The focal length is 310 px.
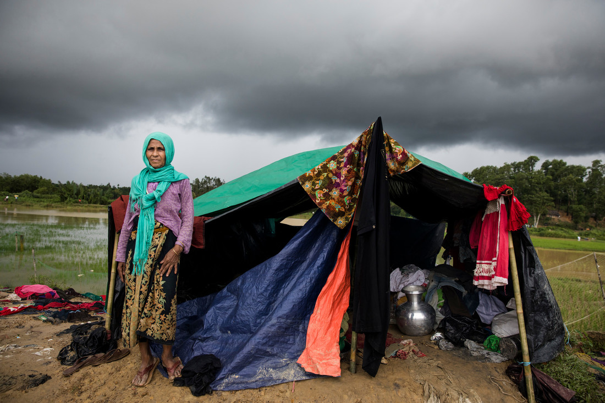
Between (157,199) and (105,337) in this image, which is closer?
(157,199)

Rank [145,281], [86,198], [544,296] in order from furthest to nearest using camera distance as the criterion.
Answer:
[86,198], [544,296], [145,281]

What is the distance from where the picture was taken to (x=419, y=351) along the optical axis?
3.17 m

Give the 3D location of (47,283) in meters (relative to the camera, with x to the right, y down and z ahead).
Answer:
(-5.07, 1.64, 6.07)

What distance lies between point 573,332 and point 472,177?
173 feet

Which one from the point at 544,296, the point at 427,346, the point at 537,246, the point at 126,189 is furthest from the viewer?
the point at 126,189

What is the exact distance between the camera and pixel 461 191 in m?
2.92

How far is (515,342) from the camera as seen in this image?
304 centimetres

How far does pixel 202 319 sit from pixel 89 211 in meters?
33.8

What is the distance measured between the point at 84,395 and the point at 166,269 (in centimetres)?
113

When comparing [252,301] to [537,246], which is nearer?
[252,301]

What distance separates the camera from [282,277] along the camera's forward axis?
3.01m

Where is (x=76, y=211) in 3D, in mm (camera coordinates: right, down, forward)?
(-21809, 954, 29453)

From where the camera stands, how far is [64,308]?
438 centimetres

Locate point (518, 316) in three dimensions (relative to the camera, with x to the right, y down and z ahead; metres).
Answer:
(1.93, 1.03, 2.74)

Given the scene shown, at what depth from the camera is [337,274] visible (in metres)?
2.86

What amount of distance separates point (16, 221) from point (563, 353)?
23.5m

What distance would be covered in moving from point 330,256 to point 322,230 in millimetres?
276

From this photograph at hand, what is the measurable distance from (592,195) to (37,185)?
7848 centimetres

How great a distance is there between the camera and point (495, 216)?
9.67ft

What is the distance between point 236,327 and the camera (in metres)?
2.93

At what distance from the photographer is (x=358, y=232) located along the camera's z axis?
2545 millimetres

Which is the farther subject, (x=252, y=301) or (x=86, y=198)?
(x=86, y=198)
